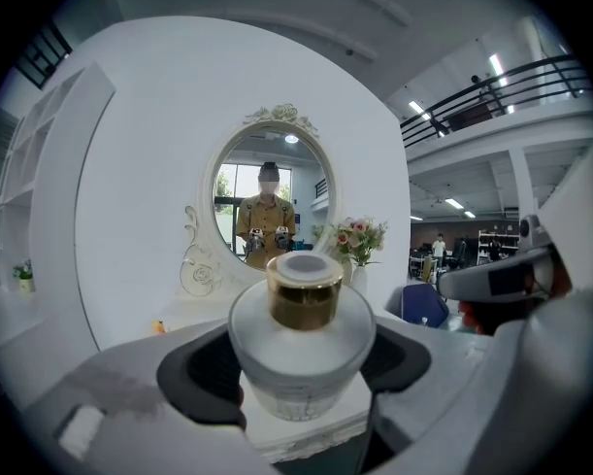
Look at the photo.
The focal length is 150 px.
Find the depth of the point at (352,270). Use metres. It's roughly 0.594 metres from the lens.
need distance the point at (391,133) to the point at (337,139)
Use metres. Somewhere around 0.548 metres.
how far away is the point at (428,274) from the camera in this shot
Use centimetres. Depth: 374.3 centimetres.
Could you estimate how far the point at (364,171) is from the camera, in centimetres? Maybe 63.2 centimetres.
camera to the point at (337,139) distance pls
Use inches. Depth: 22.3 inches.
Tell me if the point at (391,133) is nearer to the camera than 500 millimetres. no
